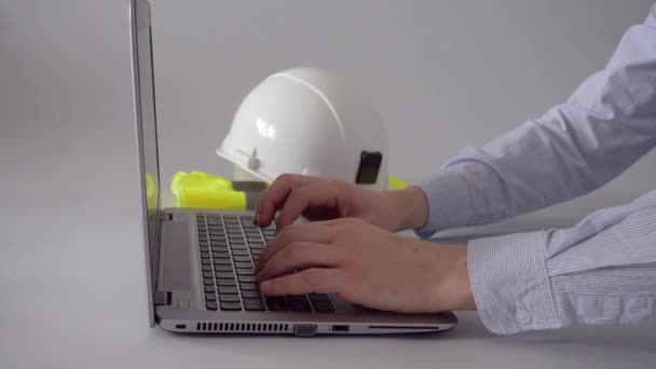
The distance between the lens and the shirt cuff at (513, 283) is 118.5 cm.
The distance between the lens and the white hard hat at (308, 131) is 160.9 cm.
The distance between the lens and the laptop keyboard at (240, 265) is 127.4 cm.
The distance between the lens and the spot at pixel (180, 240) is 134.8 cm.
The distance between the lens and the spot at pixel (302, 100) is 163.1 cm.
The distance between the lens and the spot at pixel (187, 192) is 158.5 cm.
